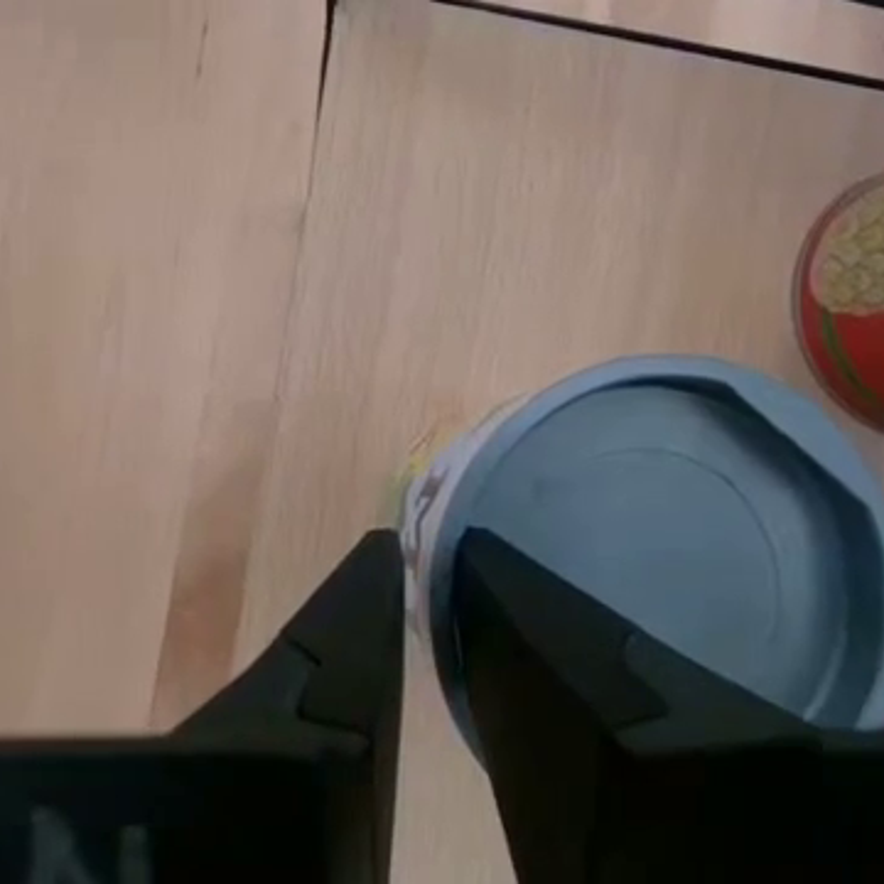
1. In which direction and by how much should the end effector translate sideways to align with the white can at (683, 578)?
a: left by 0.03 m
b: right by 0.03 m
b
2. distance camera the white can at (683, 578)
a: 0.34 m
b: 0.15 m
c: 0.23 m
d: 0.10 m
d
